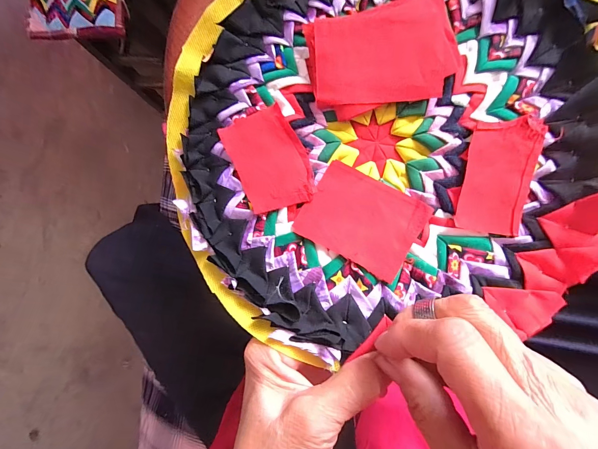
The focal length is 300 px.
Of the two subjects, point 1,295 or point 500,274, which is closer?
point 500,274

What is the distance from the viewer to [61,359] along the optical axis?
3.752 ft

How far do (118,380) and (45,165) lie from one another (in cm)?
84.0

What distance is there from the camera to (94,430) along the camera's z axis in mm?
1208

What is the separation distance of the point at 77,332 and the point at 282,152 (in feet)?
4.302

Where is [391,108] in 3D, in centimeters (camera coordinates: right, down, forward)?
(6.2, -7.7, 19.8)

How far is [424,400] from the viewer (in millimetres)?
144

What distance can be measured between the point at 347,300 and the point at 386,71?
14.6 centimetres

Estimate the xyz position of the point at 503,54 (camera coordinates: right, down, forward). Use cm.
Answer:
(12.4, -10.3, 18.1)

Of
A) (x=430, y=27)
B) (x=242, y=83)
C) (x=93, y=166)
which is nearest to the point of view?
(x=430, y=27)

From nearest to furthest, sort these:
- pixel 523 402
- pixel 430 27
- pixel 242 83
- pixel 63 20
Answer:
pixel 523 402, pixel 430 27, pixel 242 83, pixel 63 20

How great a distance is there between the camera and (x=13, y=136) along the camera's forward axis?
1053 millimetres

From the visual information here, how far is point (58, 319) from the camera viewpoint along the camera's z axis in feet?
3.671

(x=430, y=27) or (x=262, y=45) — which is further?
(x=262, y=45)

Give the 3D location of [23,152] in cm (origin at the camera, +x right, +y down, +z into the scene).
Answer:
(-98.1, -25.4, 106.2)

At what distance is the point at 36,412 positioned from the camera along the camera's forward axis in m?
1.188

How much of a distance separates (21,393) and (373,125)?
168.1cm

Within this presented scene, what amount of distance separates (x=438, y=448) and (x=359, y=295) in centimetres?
8.1

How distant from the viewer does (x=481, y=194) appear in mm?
185

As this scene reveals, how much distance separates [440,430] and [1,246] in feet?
5.052

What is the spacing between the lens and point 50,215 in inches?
43.93

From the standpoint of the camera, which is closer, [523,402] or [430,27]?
[523,402]

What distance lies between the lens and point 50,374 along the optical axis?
3.817ft
